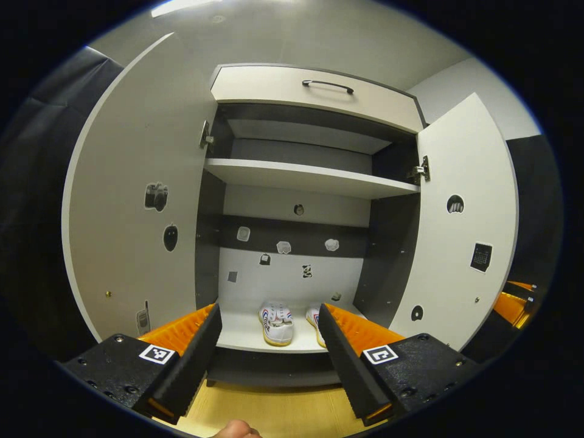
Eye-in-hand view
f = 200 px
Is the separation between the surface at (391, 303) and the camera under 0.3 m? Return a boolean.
false
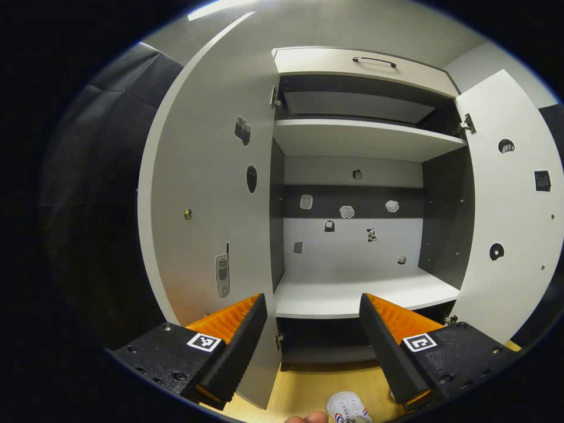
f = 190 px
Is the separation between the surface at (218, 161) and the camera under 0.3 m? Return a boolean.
true
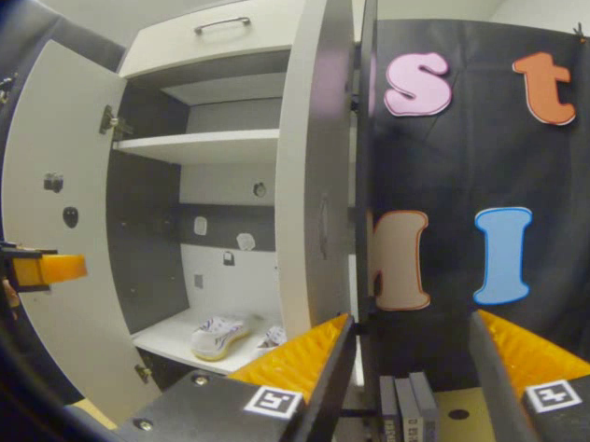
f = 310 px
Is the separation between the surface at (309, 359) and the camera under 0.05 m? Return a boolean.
false
